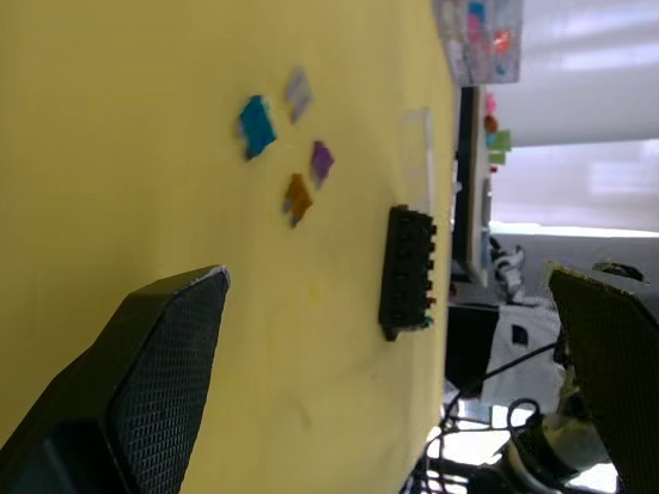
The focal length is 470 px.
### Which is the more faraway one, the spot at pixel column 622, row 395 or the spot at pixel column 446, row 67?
spot at pixel column 446, row 67

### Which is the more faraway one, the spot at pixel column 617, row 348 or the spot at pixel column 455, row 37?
spot at pixel column 455, row 37

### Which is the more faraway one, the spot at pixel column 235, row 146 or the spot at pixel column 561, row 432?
spot at pixel column 561, row 432

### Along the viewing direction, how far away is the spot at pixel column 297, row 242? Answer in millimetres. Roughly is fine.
199

